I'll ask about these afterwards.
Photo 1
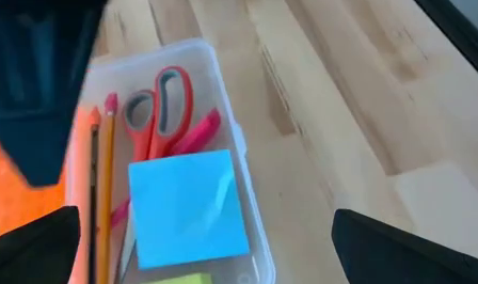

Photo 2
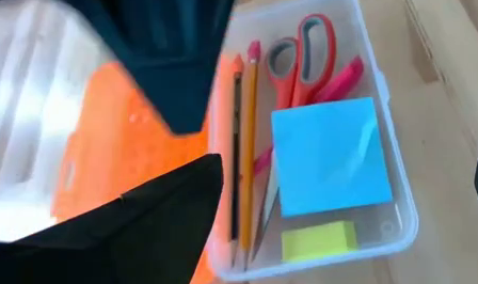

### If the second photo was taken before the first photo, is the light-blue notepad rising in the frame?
no

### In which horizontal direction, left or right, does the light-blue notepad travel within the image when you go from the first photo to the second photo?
right

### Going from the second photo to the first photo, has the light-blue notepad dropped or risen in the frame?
dropped

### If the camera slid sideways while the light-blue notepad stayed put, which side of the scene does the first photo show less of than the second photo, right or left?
left

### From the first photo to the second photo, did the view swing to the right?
no

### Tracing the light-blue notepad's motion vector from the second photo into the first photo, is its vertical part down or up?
down

